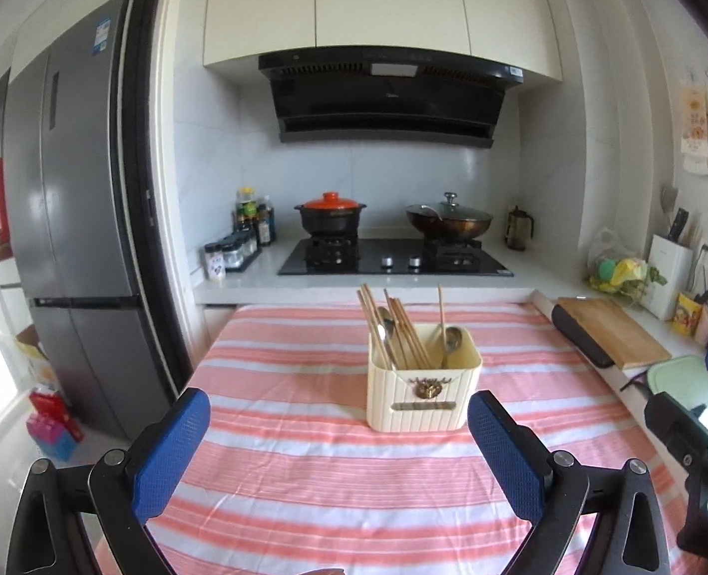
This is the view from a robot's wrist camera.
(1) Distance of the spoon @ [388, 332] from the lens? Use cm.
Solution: 48.6cm.
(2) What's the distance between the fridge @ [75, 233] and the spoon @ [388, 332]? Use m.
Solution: 1.011m.
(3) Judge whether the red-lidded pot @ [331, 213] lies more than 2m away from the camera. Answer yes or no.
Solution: No.
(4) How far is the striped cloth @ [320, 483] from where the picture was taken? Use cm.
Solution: 34.4cm.
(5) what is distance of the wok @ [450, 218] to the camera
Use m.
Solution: 0.919m.
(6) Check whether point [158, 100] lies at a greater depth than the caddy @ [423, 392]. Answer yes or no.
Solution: Yes.
